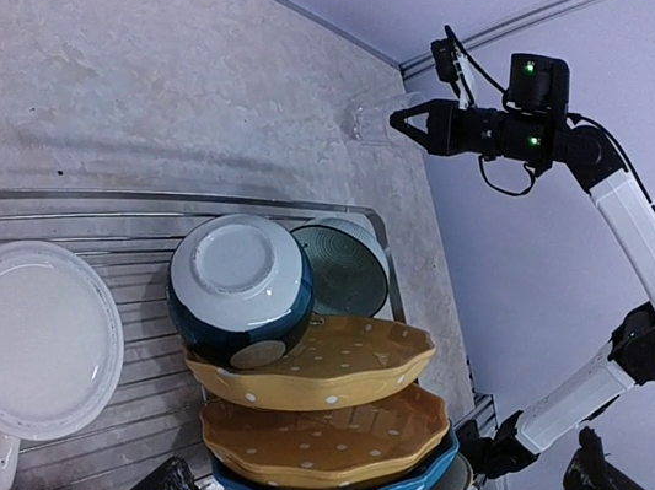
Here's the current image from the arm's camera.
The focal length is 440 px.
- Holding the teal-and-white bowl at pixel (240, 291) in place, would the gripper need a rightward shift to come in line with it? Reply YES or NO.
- NO
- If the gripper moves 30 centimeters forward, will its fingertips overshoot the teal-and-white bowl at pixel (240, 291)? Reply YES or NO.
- YES
